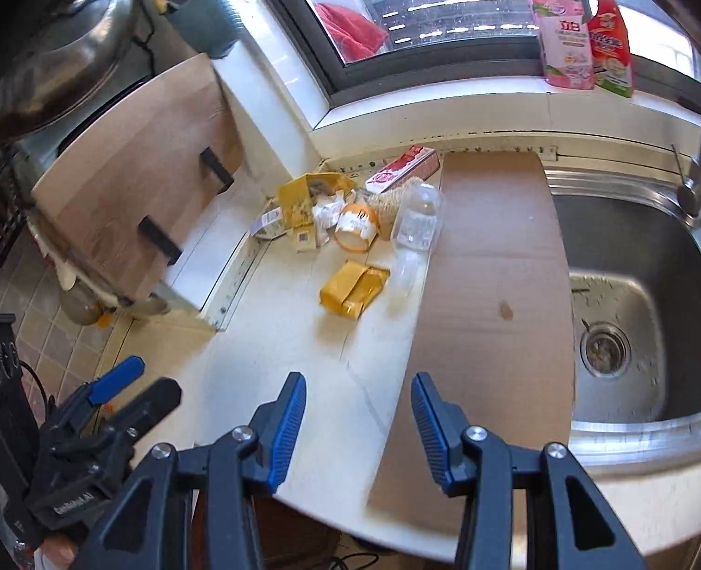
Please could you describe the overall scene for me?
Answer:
This is a kitchen counter seen from above, with a window behind it and a stainless steel sink on the right. A small pile of packaging and containers sits toward the back of the counter, next to a long piece of brown cardboard. A wooden board leans on the left, and black gripper parts with blue pads reach in from the bottom.
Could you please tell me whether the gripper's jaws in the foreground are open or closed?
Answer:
They are open.
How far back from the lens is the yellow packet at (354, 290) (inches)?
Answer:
13.1 in
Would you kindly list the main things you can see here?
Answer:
I can see a gripper with blue-padded jaws, a sheet of cardboard, a metal sink, a wooden board with black handles, a clear plastic bottle, some yellow packaging, a red-and-white box, an orange-and-white cup and two bottles by the window.
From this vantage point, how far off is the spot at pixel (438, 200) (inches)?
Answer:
13.1 in
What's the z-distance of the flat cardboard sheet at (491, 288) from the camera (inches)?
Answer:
10.7 in
